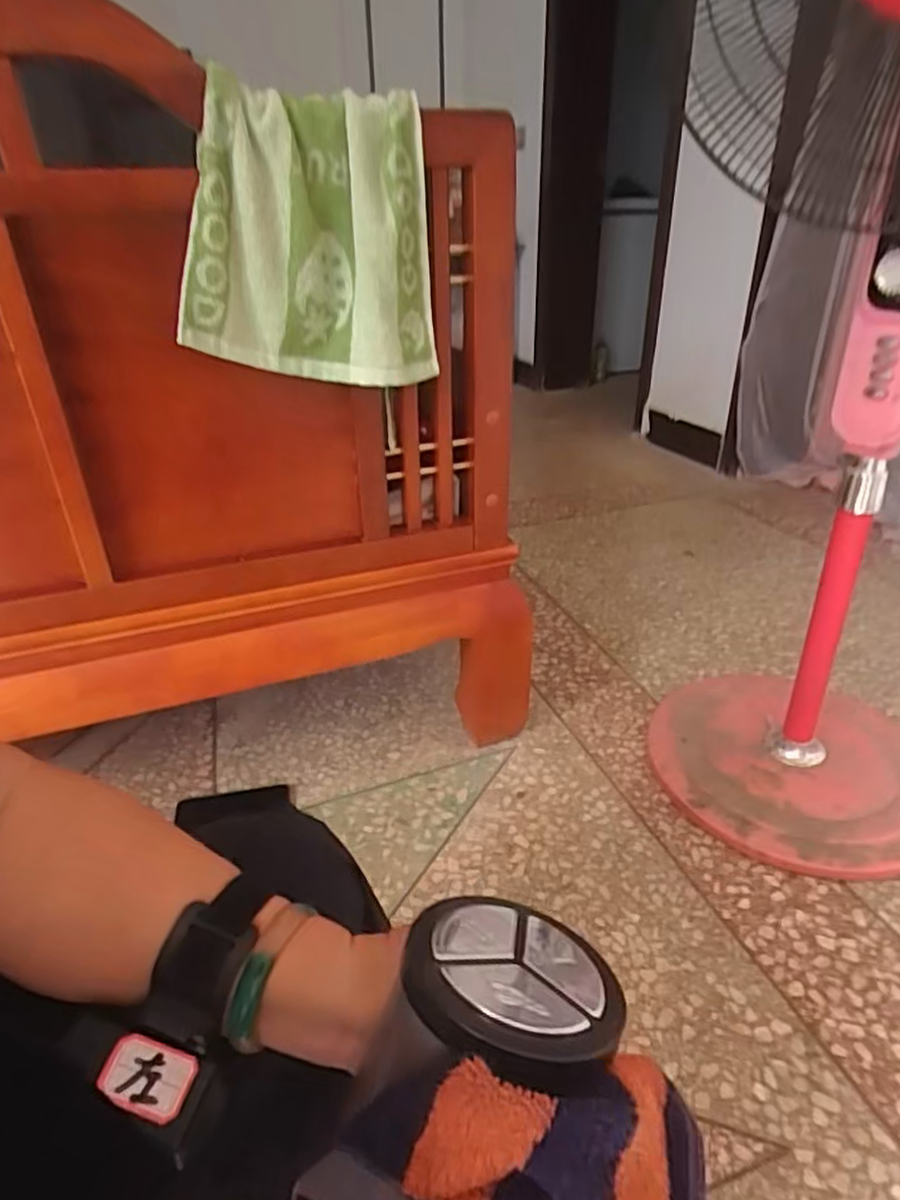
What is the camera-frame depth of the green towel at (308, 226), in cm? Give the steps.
Opposite edges: (308, 95), (308, 379)
Actual size across the view ≈ 28.2 cm
Size in the image = 379 − 95 = 284 px
Focal length ≈ 680 px
Depth = focal length × actual size ÷ size in the image = 680 × 28.2 ÷ 284 = 67.5 cm
